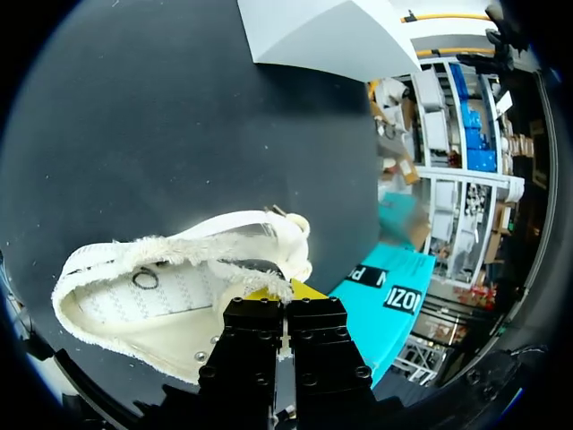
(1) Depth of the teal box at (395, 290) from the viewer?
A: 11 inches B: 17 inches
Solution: A: 11 inches
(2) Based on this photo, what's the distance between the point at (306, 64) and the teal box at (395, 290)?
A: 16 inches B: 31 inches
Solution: A: 16 inches
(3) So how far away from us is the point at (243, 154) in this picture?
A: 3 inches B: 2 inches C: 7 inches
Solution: C: 7 inches
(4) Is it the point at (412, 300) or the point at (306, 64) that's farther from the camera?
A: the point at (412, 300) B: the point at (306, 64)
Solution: A: the point at (412, 300)
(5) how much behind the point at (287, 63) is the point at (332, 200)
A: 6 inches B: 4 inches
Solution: B: 4 inches
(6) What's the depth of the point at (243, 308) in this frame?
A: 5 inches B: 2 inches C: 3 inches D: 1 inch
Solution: C: 3 inches
